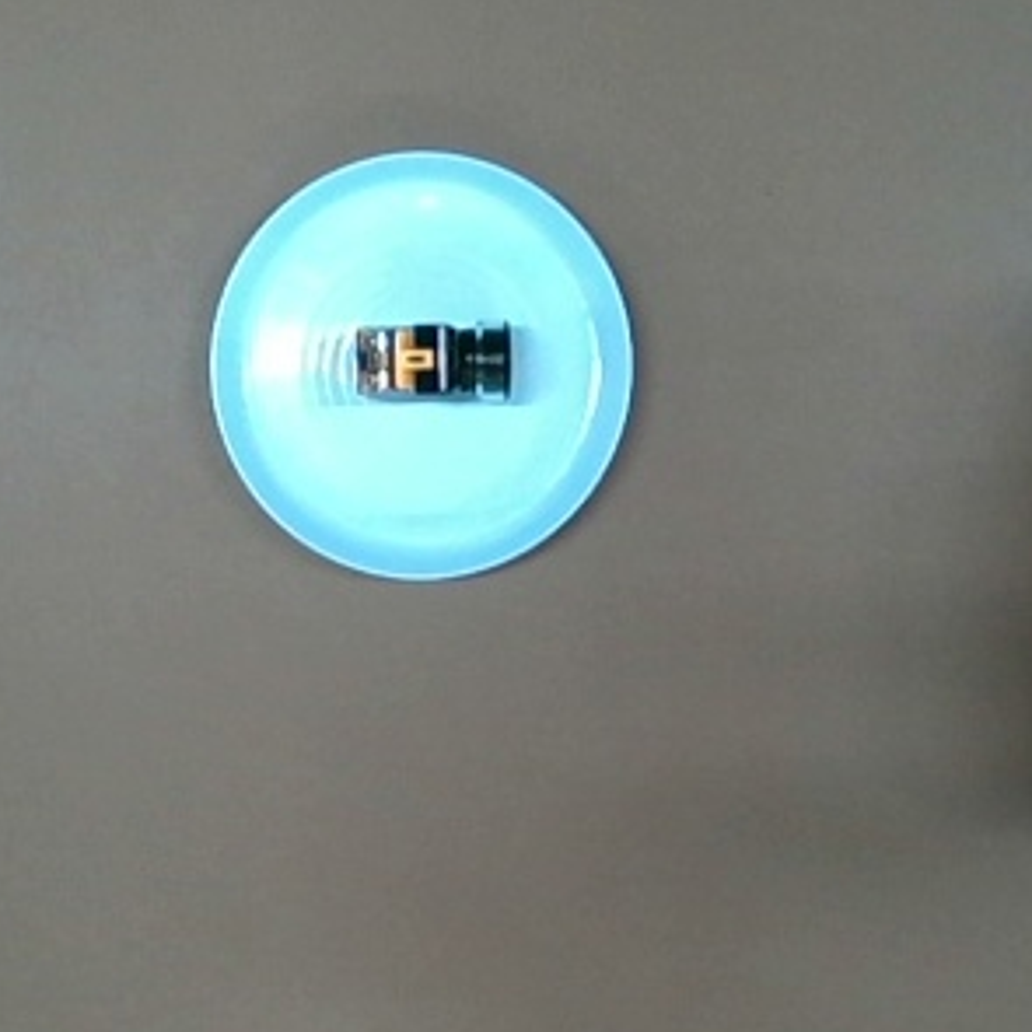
width (the blue plate at (414, 236)) (centimeters): 19
viewer distance to the blue plate at (414, 236) (centimeters): 60
